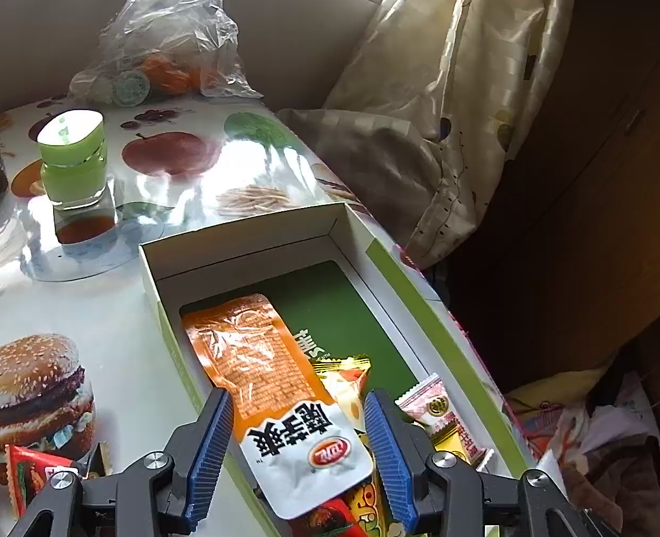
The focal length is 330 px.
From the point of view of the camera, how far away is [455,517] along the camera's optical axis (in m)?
0.052

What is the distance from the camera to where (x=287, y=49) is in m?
0.505

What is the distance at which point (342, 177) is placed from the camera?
56.4 centimetres

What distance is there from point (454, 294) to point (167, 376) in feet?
2.876

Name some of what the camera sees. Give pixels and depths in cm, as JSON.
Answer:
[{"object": "plastic bag", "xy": [170, 53], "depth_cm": 28.4}, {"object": "curtain", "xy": [460, 85], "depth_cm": 46.7}, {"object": "red packet", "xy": [331, 532], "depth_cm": 10.9}, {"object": "orange-and-white pouch", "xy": [261, 377], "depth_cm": 15.3}, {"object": "green-lidded jar", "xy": [73, 160], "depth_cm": 16.8}, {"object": "open white-and-green box", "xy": [245, 230], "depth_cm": 20.0}]

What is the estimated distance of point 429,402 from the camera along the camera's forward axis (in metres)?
0.179

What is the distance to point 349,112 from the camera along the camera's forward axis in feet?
1.844

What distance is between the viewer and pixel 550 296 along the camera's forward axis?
0.735 meters

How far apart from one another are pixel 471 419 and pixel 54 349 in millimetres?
262

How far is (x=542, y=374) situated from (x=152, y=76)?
3.545 feet

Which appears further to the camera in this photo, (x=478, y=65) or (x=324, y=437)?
(x=478, y=65)

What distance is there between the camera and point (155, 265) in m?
0.169

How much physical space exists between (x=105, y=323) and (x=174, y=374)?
2.09 inches

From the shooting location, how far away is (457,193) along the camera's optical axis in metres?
0.556

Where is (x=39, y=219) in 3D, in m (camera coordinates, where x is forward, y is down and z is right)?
(0.177, -0.047, -0.216)

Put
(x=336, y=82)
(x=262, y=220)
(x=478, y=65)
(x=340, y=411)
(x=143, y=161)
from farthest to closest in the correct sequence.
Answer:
(x=336, y=82) → (x=478, y=65) → (x=143, y=161) → (x=262, y=220) → (x=340, y=411)

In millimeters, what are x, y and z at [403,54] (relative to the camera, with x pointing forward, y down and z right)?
(542, -426, 153)

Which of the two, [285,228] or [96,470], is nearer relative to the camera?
[96,470]
